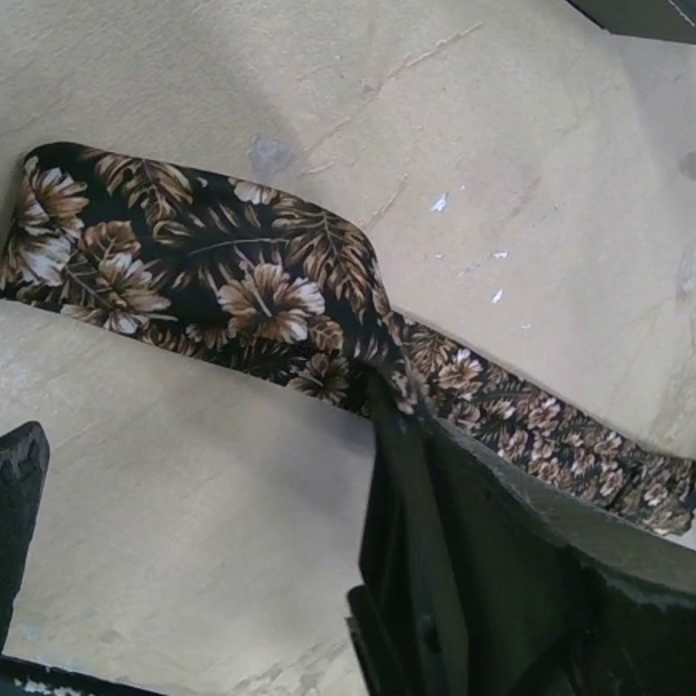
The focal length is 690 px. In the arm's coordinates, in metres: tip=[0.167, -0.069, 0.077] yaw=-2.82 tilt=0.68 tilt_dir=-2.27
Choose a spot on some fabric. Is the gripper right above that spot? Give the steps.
Fabric: pixel (176, 255)
Spot straight below the gripper: (107, 307)
Offset right in the picture: about 0.003 m
Offset up in the picture: about 0.031 m
Picture right, in the arm's axes = (cos(yaw), sin(yaw)) = (cos(-2.82), sin(-2.82)) = (-0.949, -0.316)
Picture up, in the arm's axes = (-sin(yaw), cos(yaw)) = (0.316, -0.949)
Move = offset right * picture right + offset up * picture up = 0.003 * (-0.949, -0.316) + 0.031 * (0.316, -0.949) = (0.007, -0.030) m
Target = tip + move = (0.167, -0.069) + (0.007, -0.030) = (0.174, -0.099) m
Length of the move = sqrt(0.007^2 + (-0.030)^2) = 0.031 m
Lined up (within 0.02 m)? 0.031 >= 0.02, so no
